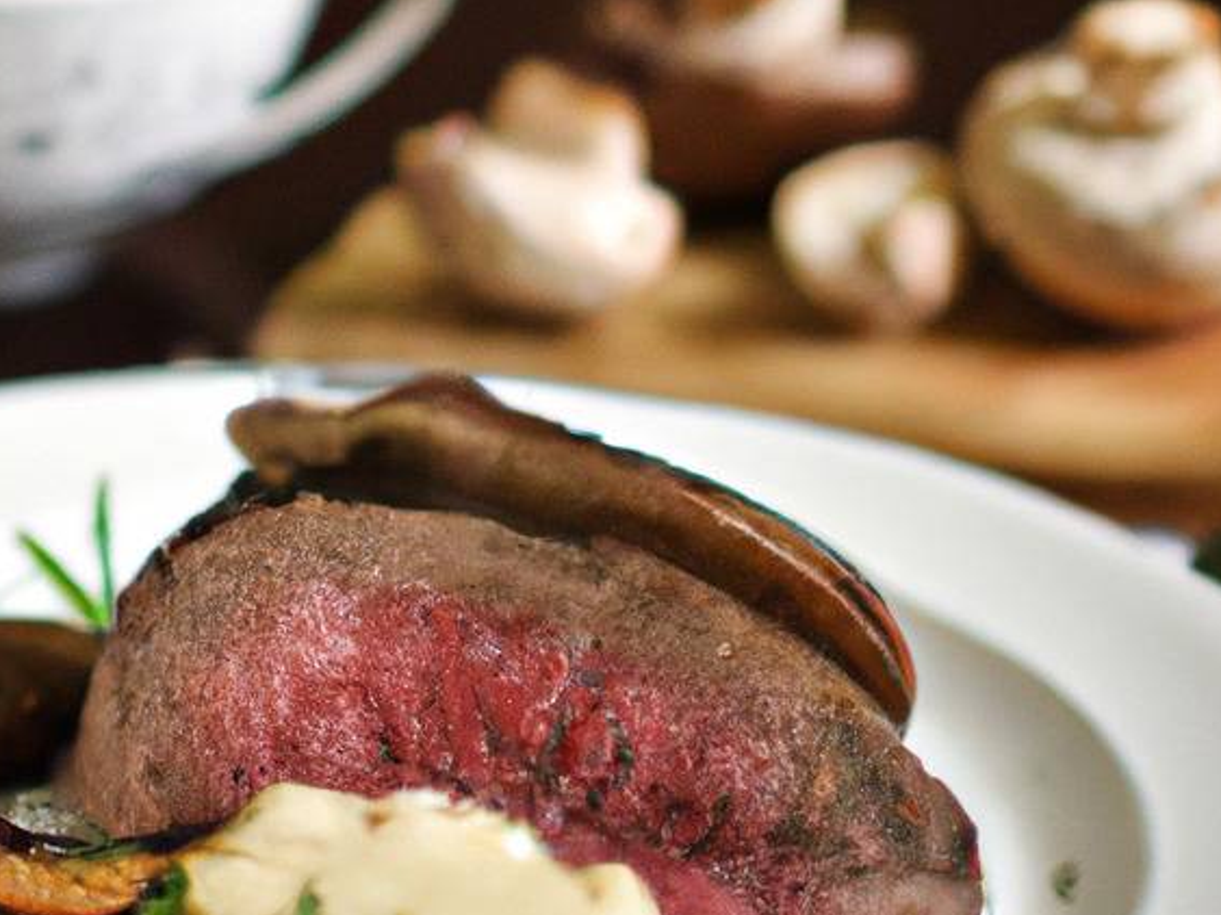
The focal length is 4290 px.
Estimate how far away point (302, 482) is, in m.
0.52
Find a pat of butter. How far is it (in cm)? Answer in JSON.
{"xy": [426, 911], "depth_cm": 45.4}
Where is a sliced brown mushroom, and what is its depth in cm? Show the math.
Position in the image: (580, 506)
Edges: (248, 406), (901, 632)
Size in pixels = sqrt((901 - 248)^2 + (632 - 406)^2) = 691 px
Real size ≈ 8.1 cm
Distance = focal length * real size / size in pixels = 4290 * 8.1 / 691 = 50.3 cm
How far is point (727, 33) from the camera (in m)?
0.73
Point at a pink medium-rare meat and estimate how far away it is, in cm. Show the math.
Position in the image: (554, 736)
Edges: (135, 588), (981, 894)
Size in pixels = sqrt((981 - 135)^2 + (894 - 588)^2) = 900 px
Real size ≈ 10.4 cm
Distance = focal length * real size / size in pixels = 4290 * 10.4 / 900 = 49.6 cm
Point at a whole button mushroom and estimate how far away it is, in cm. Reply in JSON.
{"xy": [1148, 163], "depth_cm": 67.2}
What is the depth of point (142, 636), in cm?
51.0
